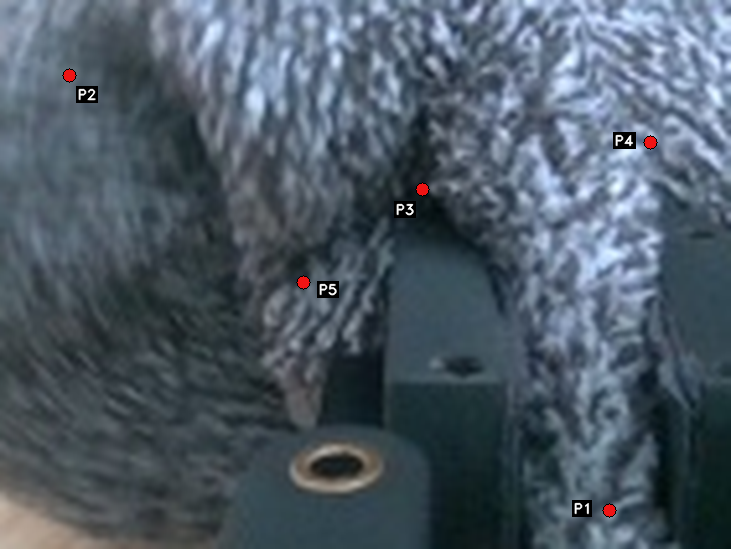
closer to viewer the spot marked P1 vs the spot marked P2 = The spot marked P1
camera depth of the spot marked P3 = 10.5 centimeters
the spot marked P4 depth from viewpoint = 10.4 centimeters
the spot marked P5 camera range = 10.7 centimeters
